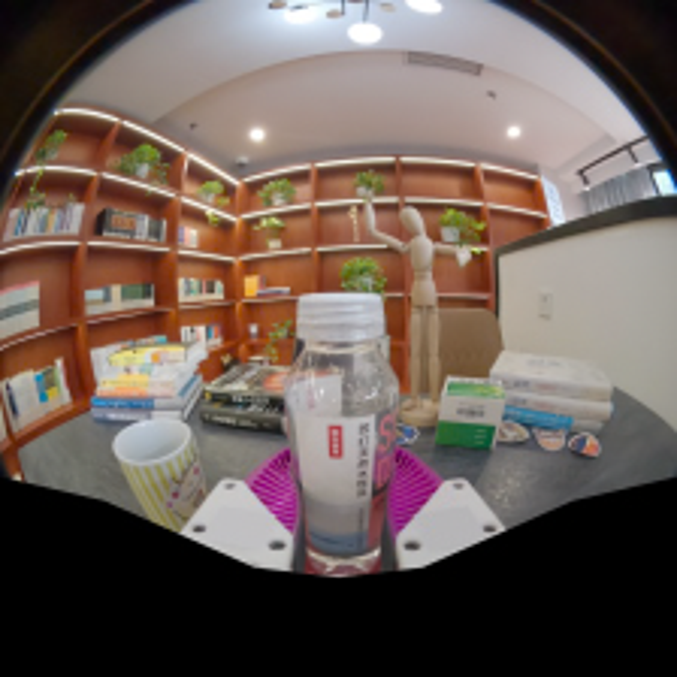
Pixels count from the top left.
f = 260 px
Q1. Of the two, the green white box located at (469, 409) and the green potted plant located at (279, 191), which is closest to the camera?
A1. the green white box

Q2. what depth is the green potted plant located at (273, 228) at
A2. roughly 234.2 centimetres

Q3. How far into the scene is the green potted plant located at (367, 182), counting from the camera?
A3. roughly 205.8 centimetres

